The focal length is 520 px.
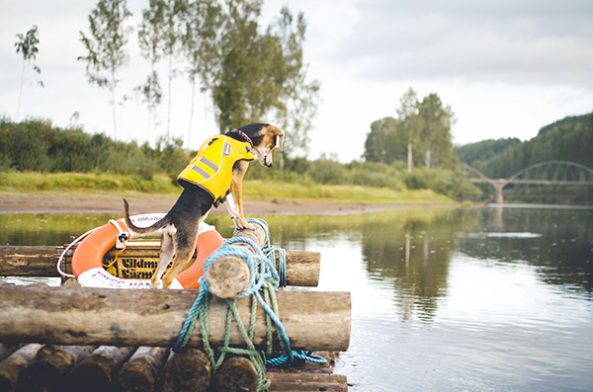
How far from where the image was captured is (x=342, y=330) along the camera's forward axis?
129 inches

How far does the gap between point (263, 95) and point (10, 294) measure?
35.3 metres

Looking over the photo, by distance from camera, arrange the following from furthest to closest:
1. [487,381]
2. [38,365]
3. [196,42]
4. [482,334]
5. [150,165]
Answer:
[196,42] → [150,165] → [482,334] → [487,381] → [38,365]

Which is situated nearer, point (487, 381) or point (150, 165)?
point (487, 381)

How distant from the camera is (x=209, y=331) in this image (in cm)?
321

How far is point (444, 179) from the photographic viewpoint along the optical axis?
6917cm

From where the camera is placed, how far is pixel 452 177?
7263 cm

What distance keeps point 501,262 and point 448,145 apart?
67.8 metres

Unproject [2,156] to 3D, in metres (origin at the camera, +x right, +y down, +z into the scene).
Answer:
(-12.75, -1.72, 21.74)

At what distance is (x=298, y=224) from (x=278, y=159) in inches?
853

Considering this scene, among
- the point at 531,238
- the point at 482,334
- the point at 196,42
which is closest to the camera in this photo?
the point at 482,334

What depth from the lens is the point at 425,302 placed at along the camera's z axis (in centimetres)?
786

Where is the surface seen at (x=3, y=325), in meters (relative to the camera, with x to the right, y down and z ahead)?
(-1.85, 0.82, 3.17)

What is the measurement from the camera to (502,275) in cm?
1081

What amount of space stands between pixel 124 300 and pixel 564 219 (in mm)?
40977

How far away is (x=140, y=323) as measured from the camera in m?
3.16

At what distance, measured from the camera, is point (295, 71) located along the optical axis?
42.7 meters

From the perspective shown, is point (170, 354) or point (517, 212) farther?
point (517, 212)

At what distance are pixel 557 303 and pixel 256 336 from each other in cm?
668

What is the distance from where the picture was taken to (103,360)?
3.33m

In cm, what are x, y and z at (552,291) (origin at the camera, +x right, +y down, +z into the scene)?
(441, 165, 929)

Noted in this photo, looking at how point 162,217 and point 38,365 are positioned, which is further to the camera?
point 162,217

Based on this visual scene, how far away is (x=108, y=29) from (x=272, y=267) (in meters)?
32.4
